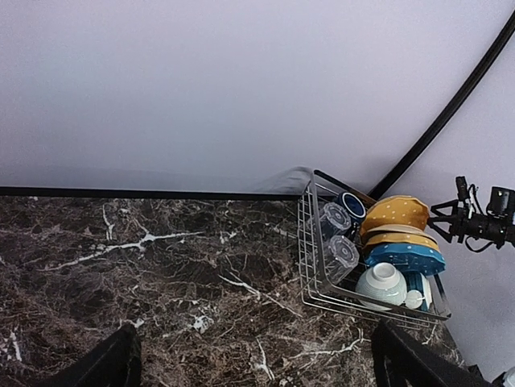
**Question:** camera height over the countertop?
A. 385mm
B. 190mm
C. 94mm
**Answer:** A. 385mm

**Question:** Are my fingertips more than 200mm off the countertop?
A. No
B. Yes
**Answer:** B. Yes

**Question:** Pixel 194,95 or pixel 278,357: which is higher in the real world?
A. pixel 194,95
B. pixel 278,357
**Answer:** A. pixel 194,95

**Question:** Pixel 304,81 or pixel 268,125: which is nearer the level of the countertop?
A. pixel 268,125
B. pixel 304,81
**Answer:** A. pixel 268,125

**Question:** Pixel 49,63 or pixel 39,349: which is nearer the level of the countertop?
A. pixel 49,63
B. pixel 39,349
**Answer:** B. pixel 39,349

